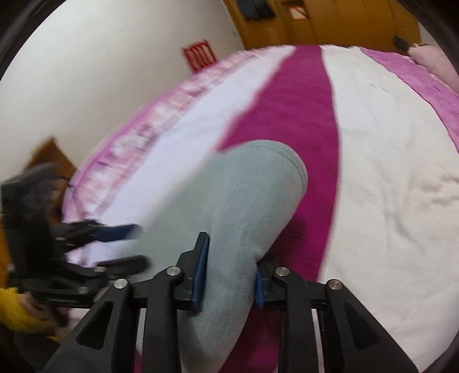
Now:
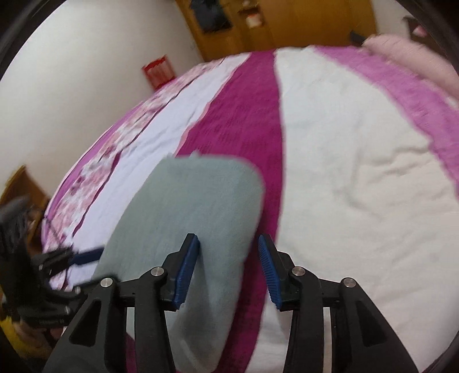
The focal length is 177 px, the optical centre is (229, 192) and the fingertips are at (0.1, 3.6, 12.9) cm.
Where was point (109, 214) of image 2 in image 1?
[141, 195]
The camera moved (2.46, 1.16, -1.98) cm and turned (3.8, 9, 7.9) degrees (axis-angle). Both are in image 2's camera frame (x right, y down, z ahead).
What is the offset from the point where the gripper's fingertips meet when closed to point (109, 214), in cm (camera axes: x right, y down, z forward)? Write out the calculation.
In image 1: (141, 195)
Lens distortion: too large to triangulate
Estimated depth ~ 26.0 cm
Right of the camera ~ -21.3 cm
Down from the camera ~ 3.9 cm
Offset = (right, down, depth) - fingertips = (-21.3, 3.9, 26.0) - (0.1, 3.6, 12.9) = (-21.4, 0.3, 13.1) cm
Would the fingertips close on that exact spot? no
